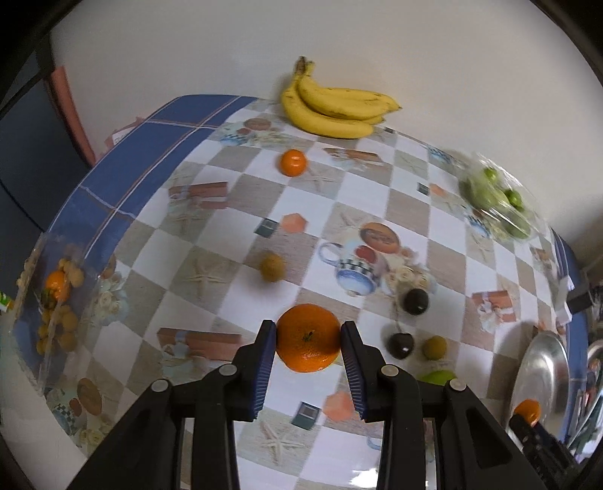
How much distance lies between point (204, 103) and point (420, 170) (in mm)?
487

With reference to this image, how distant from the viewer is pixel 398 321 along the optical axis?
0.224 m

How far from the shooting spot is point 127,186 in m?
0.281

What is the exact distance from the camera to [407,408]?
0.052 meters

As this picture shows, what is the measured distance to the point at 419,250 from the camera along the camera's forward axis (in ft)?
0.865

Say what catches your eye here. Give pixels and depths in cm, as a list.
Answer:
- checkered tablecloth [377, 210]: 28.4 cm
- orange [308, 343]: 10.9 cm

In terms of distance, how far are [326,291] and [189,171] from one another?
26.4 cm

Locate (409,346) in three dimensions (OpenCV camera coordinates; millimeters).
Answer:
(99, 77, 196)

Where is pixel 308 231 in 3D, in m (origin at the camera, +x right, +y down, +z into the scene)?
(0.003, -0.038, 0.262)

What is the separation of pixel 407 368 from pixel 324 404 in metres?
0.091

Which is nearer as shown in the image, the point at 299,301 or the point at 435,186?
the point at 299,301

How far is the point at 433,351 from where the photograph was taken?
7.69 inches

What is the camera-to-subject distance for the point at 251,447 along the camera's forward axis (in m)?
0.159

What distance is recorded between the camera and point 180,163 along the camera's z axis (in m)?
0.303

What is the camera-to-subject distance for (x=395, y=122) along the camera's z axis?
37.8 cm

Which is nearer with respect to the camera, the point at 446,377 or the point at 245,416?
the point at 245,416

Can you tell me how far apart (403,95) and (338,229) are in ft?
1.053

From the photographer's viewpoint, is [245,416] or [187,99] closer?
[245,416]
